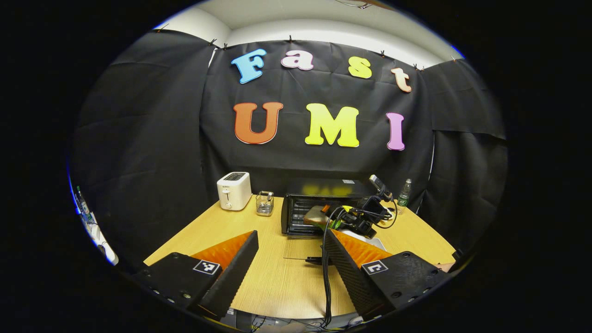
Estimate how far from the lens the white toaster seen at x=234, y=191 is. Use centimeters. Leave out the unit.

57.6

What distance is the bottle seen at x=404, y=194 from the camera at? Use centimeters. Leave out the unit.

54.8

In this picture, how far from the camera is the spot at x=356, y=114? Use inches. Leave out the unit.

30.7

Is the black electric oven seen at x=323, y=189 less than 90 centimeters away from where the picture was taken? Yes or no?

yes

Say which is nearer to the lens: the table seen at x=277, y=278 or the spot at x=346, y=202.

table seen at x=277, y=278

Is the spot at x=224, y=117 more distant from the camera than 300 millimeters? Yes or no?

yes

